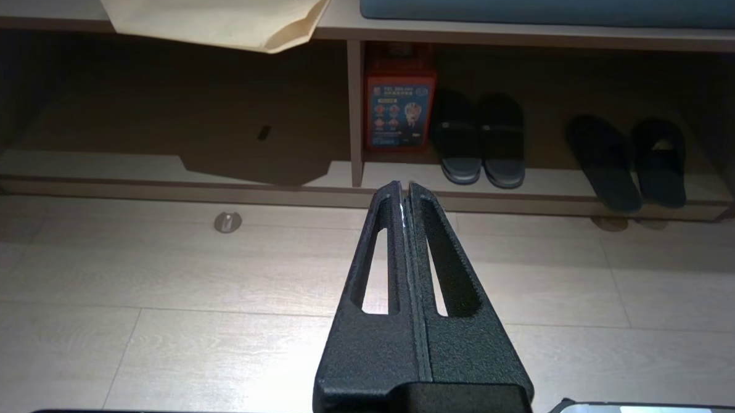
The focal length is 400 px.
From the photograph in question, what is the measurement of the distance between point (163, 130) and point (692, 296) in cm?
119.0

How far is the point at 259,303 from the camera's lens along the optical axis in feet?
2.52

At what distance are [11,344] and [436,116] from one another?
95.4 cm

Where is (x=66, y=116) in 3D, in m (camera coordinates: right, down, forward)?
(-0.724, -0.216, 0.958)

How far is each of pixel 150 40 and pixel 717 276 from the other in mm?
1500

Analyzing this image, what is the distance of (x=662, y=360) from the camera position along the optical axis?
71.1 centimetres

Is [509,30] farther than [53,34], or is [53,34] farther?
[53,34]

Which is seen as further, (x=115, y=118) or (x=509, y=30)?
(x=115, y=118)

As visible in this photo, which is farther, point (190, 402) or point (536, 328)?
point (536, 328)

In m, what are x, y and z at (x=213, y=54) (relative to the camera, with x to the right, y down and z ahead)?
(-0.420, -0.415, 1.095)

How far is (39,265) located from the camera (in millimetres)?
815

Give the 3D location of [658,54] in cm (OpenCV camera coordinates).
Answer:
(78.8, -41.1, 107.7)

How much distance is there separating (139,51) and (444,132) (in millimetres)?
869

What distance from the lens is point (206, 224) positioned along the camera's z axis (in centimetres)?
87.3

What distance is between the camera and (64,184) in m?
0.87

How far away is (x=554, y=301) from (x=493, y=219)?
0.21 meters

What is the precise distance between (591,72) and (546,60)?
121mm

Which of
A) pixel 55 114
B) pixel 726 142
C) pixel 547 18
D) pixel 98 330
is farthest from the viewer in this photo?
pixel 55 114

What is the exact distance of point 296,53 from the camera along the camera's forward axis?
110.0cm

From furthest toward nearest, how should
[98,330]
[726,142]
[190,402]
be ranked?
[726,142]
[98,330]
[190,402]

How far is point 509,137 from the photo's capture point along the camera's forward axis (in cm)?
88.9

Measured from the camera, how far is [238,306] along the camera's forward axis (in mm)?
765

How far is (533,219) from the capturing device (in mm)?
890
